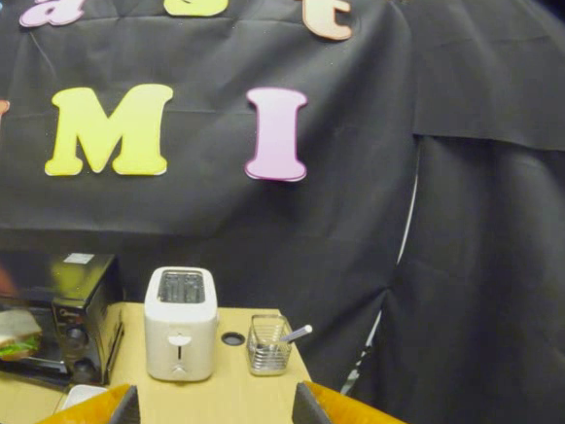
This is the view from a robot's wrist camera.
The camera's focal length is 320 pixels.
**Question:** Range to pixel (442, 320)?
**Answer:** 76.6 cm

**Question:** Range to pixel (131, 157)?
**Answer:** 77.4 cm

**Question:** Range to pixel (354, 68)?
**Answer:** 88.5 cm

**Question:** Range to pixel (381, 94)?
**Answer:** 92.0 cm

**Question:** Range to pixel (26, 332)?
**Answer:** 36.2 cm

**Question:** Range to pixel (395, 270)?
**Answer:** 101.7 cm

